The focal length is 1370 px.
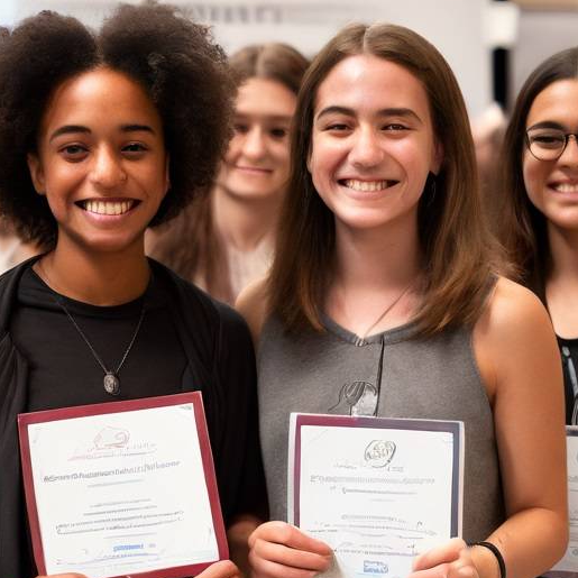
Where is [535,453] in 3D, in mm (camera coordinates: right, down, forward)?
(332, 222, 1855)

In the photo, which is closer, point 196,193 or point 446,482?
point 446,482

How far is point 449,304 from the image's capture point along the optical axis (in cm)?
188

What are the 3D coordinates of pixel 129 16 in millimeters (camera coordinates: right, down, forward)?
(-226, -386, 1944)

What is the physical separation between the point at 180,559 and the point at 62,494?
0.17 metres

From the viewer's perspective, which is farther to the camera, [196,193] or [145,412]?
[196,193]

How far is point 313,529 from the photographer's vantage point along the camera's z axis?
70.8 inches

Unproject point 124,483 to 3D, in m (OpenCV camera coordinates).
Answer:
(-0.21, 0.25, 1.75)

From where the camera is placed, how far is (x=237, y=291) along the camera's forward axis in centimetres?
303

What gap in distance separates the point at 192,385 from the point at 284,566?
275 mm

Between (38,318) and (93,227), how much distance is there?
0.49 feet

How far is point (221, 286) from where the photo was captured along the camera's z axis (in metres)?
3.00

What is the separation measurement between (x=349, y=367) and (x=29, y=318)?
0.44 m

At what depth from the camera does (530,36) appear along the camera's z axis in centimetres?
916

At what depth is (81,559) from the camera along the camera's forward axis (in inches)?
67.5

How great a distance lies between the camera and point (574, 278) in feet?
7.66

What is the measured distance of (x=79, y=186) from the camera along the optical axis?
1.84m

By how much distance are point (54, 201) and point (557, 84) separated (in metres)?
0.91

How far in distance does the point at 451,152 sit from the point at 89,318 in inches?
22.2

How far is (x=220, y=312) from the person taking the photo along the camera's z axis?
1.98 m
